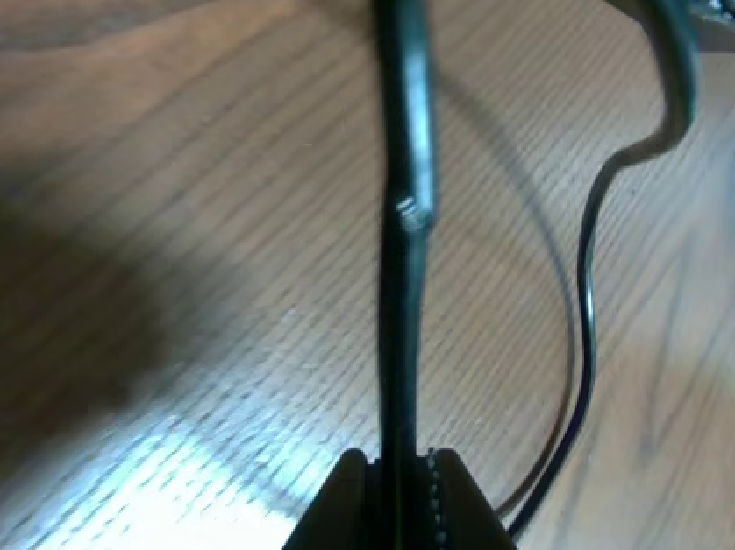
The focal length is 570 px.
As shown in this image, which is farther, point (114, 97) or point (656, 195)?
point (656, 195)

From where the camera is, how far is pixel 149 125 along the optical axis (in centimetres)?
11.3

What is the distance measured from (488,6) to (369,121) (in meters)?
0.06

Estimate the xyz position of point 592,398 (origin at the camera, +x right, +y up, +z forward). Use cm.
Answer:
(8.7, -4.8, 21.6)

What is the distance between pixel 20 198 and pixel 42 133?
0.01 meters

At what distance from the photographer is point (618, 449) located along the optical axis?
230 millimetres

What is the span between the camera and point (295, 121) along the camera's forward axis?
133 mm

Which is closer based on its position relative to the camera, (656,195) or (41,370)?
(41,370)

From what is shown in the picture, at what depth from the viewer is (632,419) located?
23.7cm

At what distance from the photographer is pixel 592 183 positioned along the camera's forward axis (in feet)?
0.70

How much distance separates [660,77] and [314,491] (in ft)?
0.75

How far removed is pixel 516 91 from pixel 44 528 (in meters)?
0.17

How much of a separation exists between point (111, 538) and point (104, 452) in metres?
0.02

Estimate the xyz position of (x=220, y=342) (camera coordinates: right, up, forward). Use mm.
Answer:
(-31, -14, 122)

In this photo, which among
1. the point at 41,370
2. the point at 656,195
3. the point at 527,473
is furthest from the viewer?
the point at 656,195

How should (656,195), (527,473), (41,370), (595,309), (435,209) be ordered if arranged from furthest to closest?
(656,195), (595,309), (527,473), (435,209), (41,370)

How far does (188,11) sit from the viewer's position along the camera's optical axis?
117 millimetres

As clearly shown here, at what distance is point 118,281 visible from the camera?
0.11m

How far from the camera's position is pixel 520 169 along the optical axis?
18.5 cm

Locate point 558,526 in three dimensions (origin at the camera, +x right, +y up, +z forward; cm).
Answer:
(7.0, -9.2, 20.4)

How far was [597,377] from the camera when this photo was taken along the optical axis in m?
0.22

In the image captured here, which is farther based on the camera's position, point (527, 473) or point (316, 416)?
point (527, 473)

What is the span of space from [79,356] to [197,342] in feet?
0.07
